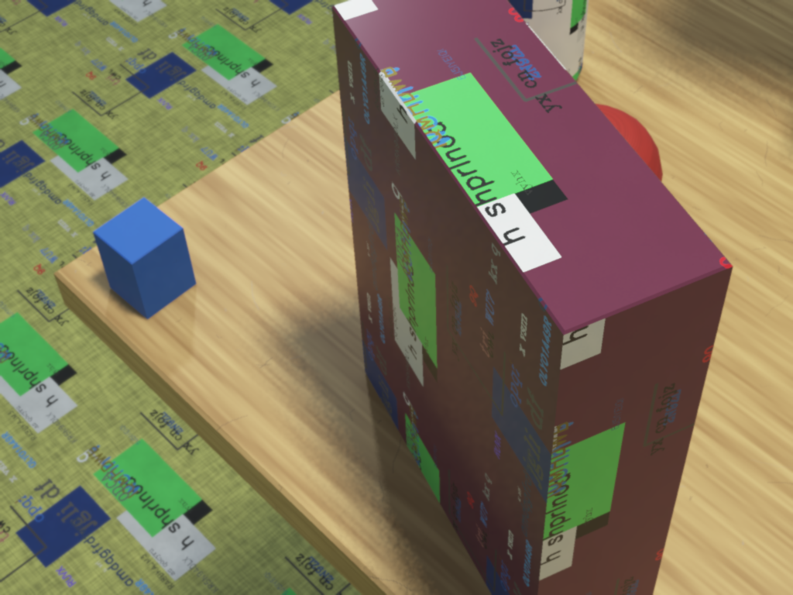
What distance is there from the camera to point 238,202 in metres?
0.72

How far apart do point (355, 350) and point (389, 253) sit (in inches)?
5.49

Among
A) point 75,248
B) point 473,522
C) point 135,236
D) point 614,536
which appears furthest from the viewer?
point 75,248

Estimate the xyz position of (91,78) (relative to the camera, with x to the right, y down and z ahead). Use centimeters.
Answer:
(-48.5, -34.8, 211.4)

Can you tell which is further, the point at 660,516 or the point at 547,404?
the point at 660,516

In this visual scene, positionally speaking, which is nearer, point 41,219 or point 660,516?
point 660,516

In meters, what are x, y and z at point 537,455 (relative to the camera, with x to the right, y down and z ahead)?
(0.047, 0.052, 0.441)

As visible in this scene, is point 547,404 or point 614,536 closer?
point 547,404

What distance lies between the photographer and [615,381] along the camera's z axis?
411mm

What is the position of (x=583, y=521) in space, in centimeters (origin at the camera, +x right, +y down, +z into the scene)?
(6.7, 8.0, 47.4)

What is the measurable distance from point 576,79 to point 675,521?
0.29 metres

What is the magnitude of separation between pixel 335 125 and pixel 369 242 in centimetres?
22.7

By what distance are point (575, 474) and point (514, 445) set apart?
0.03 m

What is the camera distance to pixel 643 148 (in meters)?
0.66

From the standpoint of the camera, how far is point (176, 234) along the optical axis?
65.3cm

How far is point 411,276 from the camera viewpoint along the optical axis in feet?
1.66

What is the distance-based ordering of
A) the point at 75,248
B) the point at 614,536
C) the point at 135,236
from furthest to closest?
the point at 75,248 > the point at 135,236 > the point at 614,536

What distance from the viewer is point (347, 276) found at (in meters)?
0.69

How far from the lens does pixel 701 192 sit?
0.72 meters

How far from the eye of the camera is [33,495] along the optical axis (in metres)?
1.63

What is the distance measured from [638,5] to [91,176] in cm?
130.2

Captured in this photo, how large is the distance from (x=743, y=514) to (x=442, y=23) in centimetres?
26.7

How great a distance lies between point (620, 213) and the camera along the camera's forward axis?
0.41 m
